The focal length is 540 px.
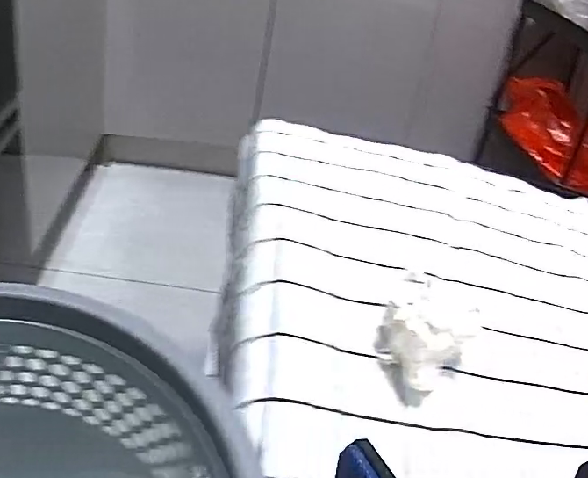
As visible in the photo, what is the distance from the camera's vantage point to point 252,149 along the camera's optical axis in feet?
1.730

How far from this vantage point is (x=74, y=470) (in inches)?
12.76

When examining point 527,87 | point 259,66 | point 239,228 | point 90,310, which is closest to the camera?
point 90,310

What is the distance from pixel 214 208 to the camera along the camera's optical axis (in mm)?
1199

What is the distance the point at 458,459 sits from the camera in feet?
0.884

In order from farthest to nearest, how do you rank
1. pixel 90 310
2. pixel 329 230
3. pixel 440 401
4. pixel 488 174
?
pixel 488 174 → pixel 329 230 → pixel 440 401 → pixel 90 310

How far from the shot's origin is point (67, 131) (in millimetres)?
901

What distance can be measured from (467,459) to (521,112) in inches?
36.34

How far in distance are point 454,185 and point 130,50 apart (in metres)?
0.840

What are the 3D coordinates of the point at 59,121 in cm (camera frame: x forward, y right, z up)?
(84.0, -39.0, 20.9)

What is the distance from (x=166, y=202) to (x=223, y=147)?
0.197 metres

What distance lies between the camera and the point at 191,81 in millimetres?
1151

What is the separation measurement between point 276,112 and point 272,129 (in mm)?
681

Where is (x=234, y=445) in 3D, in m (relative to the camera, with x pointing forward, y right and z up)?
(0.215, -0.023, -0.087)

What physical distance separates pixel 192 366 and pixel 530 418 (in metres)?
0.218

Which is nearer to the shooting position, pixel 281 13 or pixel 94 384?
pixel 94 384

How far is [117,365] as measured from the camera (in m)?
0.265

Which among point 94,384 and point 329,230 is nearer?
point 94,384

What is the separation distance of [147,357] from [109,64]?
40.50 inches

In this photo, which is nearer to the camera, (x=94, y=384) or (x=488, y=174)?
(x=94, y=384)

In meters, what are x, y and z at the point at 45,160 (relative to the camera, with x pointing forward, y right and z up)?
(0.794, -0.394, 0.135)

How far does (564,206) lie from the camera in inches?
23.24

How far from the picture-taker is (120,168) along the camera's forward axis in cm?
124.8
